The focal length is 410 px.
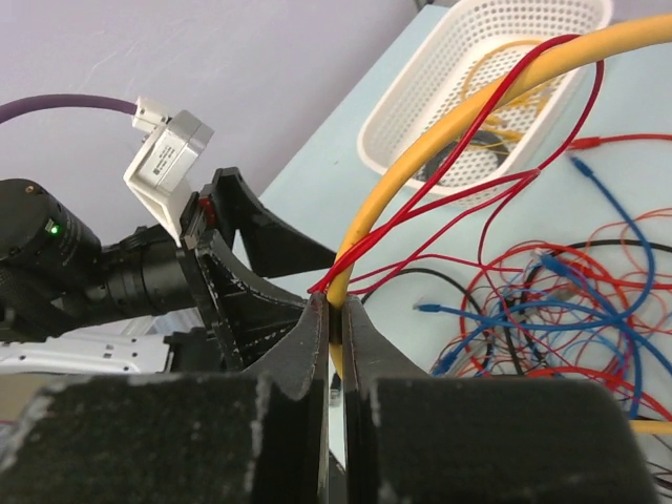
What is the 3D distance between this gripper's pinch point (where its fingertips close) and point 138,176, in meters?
0.15

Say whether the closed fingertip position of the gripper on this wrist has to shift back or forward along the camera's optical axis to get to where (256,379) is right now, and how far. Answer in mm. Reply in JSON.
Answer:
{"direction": "back", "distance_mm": 115}

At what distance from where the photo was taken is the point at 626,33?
90 millimetres

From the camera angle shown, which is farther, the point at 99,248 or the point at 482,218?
the point at 482,218

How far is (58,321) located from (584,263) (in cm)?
50.1

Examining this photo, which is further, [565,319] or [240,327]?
[565,319]

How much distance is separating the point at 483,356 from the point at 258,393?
18.97 inches

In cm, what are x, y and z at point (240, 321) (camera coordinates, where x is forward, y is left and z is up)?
(25.9, 6.3, -4.2)

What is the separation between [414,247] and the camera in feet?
1.93

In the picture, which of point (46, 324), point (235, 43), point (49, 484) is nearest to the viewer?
point (49, 484)

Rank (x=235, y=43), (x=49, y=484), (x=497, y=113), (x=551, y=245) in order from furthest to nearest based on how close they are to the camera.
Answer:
(x=235, y=43) > (x=497, y=113) > (x=551, y=245) > (x=49, y=484)

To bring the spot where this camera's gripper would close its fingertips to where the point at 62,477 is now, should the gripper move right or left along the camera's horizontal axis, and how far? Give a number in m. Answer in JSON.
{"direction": "left", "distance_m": 0.019}

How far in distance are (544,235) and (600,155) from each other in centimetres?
12.7

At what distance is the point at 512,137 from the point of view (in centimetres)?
57.5

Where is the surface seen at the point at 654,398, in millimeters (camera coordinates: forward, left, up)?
(386, -299, -137)

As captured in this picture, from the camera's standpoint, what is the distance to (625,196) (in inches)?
18.84

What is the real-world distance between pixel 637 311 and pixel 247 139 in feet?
2.18

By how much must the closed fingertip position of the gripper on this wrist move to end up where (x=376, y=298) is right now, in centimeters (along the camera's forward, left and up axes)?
(43.2, -5.2, -4.5)

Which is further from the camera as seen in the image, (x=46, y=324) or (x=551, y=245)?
(x=551, y=245)

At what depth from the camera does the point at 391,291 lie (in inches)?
22.64

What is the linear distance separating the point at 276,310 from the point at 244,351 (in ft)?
0.11

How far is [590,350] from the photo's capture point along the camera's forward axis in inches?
16.89

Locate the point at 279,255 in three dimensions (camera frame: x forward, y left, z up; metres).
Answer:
(0.356, 0.053, -0.001)

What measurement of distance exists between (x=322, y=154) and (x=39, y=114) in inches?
17.20

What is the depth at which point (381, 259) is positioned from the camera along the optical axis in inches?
23.76

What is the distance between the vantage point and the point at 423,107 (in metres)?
0.67

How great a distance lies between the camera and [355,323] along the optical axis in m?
0.11
